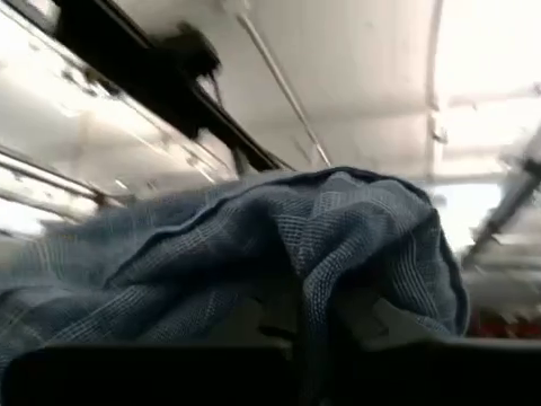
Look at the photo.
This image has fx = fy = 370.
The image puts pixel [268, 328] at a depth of 6.2 cm.
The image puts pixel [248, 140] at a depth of 58.2 cm.
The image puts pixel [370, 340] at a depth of 6.0 cm.
